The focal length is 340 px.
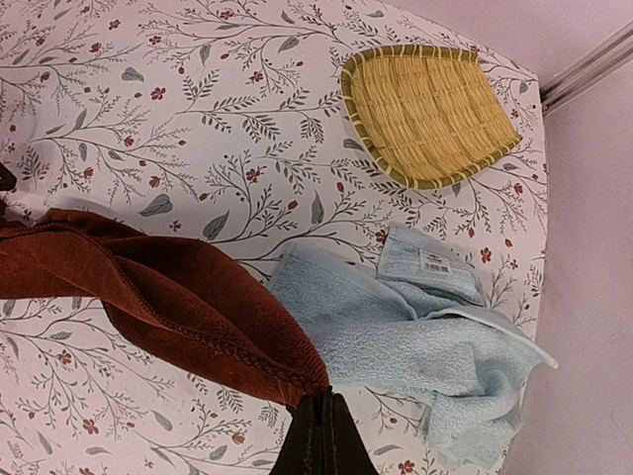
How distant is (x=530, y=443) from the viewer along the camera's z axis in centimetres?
31.3

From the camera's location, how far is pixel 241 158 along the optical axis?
0.313m

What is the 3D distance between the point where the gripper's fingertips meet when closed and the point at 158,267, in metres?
0.200

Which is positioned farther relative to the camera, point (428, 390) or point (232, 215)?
point (232, 215)

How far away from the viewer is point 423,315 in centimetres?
29.4

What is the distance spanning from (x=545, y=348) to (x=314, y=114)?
420 mm

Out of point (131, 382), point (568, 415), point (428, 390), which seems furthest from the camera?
point (568, 415)

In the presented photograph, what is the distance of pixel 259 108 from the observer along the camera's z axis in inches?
12.76

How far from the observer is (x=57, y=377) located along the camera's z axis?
24.6 centimetres

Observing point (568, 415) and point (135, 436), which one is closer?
point (135, 436)

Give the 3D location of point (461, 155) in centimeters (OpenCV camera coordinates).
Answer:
(15.5, -8.6, 33.5)

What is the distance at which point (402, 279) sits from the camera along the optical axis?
31.0 cm

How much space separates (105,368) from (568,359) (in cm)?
51.9

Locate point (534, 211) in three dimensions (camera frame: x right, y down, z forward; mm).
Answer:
(276, -31, 368)

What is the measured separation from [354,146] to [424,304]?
6.69 inches

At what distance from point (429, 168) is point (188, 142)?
0.242 meters

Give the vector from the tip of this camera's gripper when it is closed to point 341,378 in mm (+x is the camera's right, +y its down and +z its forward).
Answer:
(17, 59, 153)

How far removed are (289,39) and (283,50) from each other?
2.1cm

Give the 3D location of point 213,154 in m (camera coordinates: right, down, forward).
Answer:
(-0.101, -0.078, 0.309)

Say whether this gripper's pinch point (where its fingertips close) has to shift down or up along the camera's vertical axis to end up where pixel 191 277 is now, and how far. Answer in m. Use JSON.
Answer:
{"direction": "up", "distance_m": 0.022}

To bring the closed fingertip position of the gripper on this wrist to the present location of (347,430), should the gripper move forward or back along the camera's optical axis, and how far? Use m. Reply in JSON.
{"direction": "back", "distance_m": 0.023}

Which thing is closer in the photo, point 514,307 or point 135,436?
point 135,436

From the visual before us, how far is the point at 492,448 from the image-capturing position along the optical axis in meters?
0.265

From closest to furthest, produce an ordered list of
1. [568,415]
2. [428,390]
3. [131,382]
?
[428,390] → [131,382] → [568,415]

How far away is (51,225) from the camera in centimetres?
25.1

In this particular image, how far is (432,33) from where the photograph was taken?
386mm

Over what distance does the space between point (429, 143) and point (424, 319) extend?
185 mm
